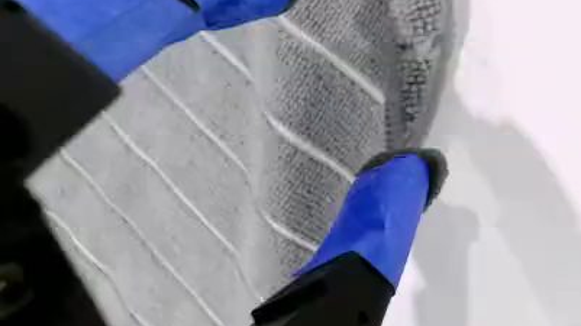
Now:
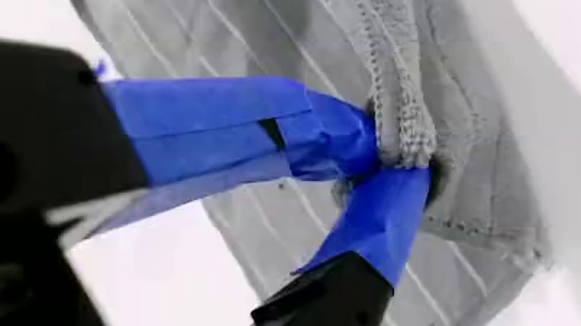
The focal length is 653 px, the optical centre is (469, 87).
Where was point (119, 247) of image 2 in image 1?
out of view
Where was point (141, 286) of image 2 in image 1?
out of view
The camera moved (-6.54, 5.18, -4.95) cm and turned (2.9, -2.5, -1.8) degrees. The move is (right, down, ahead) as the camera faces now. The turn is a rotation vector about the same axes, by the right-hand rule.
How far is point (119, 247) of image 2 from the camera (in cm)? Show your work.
In image 1: out of view, so can't triangulate
Depth ~ 40.1 cm
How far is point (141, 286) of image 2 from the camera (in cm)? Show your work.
In image 1: out of view, so can't triangulate
Depth ~ 39.2 cm
